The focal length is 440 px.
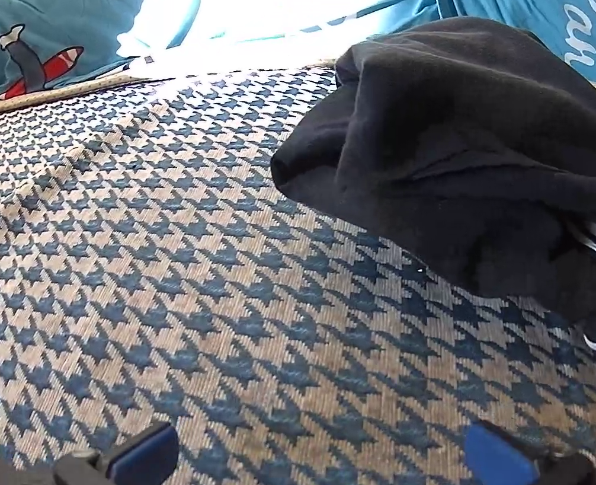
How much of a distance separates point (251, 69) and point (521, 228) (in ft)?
1.103

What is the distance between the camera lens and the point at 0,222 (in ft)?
0.902

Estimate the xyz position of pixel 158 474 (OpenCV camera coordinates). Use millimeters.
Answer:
(-43, 66, 113)

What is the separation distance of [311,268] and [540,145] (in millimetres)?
128

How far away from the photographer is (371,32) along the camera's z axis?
42.4 centimetres

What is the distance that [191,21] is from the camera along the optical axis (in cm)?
44.6

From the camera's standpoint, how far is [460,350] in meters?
0.182

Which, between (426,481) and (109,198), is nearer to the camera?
(426,481)

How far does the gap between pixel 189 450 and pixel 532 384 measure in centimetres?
14.6

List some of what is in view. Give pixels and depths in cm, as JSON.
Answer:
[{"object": "crumpled black garment", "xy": [478, 163], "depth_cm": 17.3}, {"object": "blue-and-beige houndstooth bed cover", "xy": [133, 281], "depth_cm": 22.6}]

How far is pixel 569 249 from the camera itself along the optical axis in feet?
0.567

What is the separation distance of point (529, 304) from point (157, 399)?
0.597 feet

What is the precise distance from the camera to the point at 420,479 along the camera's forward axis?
138mm

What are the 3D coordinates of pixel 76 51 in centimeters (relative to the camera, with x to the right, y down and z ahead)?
(-27.5, -25.0, 46.9)

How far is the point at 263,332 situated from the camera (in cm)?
19.4

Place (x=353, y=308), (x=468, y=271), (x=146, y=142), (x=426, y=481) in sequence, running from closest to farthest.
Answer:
1. (x=426, y=481)
2. (x=468, y=271)
3. (x=353, y=308)
4. (x=146, y=142)

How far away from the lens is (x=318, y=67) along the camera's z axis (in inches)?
16.53

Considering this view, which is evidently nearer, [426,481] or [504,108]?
[426,481]
